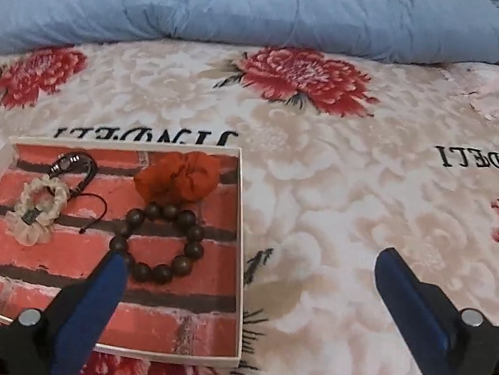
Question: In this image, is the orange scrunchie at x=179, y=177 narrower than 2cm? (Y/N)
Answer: N

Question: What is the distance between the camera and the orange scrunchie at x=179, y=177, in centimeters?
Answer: Close to 30.6cm.

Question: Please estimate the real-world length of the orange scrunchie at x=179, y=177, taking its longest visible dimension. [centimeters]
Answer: Around 9.1cm long.

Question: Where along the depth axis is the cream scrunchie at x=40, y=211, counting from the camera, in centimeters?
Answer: Estimated at 28.8cm.

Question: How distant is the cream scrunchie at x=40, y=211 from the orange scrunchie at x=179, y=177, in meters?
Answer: Straight line: 0.164m.

